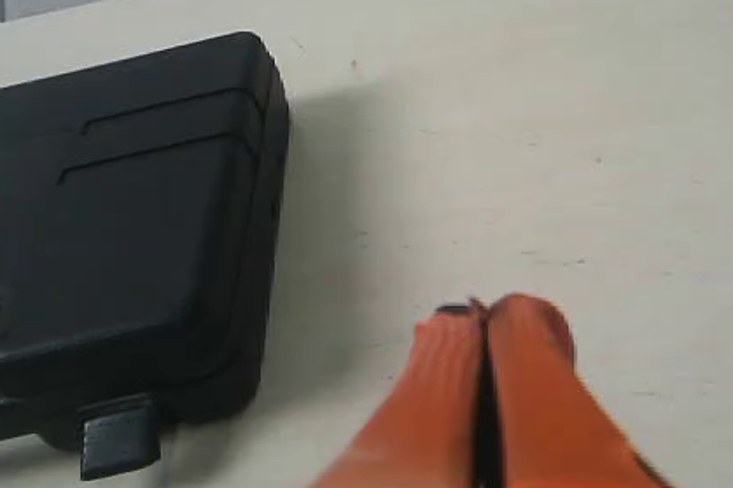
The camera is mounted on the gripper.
How far are the tips of the gripper jaws from the black tool case @ (105,196)? Round it.
12 inches.
